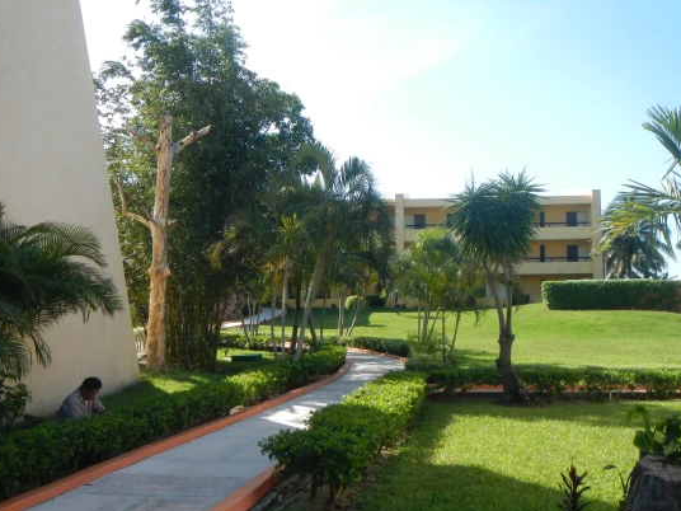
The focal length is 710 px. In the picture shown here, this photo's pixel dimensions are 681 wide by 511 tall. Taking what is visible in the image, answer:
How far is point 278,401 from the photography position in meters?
13.2

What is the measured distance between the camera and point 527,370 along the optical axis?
561 inches

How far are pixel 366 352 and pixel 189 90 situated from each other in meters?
12.2

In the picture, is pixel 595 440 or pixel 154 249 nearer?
pixel 595 440

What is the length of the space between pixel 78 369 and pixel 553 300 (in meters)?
31.5

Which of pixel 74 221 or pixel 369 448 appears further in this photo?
pixel 74 221

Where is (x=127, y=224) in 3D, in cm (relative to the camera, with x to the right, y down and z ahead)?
(-582, -85, 1965)

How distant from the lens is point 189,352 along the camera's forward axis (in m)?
18.6

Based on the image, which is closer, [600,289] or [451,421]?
[451,421]

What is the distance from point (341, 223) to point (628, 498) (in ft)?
40.2

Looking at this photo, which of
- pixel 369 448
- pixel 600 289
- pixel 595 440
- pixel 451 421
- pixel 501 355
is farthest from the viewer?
pixel 600 289

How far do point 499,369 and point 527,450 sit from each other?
15.9 feet

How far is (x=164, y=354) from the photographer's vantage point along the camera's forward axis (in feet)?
53.2

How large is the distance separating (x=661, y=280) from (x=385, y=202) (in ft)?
87.2

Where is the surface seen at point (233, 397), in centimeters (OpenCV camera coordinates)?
(-172, 227, 1146)

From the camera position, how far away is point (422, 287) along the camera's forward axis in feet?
62.9

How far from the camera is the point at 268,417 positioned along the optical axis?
11541 millimetres

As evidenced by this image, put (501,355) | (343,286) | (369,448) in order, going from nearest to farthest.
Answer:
1. (369,448)
2. (501,355)
3. (343,286)

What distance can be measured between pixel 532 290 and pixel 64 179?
148ft

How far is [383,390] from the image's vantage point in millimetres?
10845

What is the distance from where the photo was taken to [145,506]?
6278mm

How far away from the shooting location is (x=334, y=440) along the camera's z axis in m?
6.12

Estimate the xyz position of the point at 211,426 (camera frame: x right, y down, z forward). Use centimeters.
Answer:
(-185, 246, 1030)
